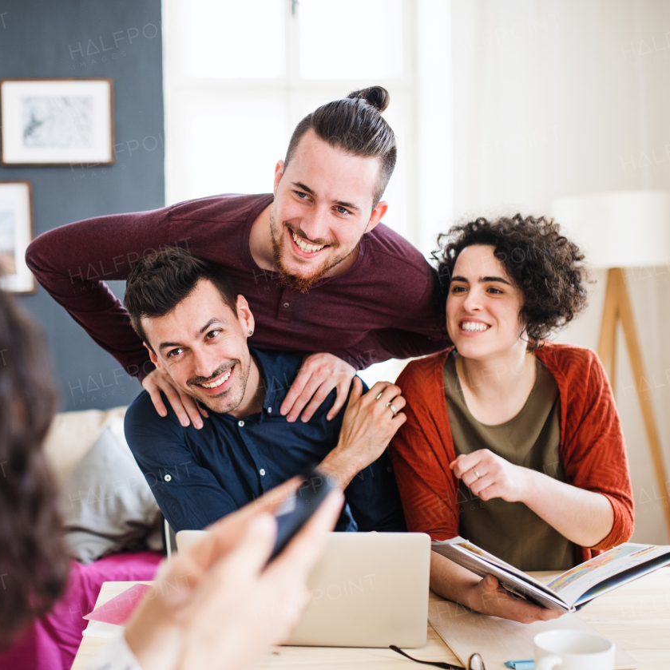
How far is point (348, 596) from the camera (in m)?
1.140
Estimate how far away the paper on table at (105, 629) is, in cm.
121.6
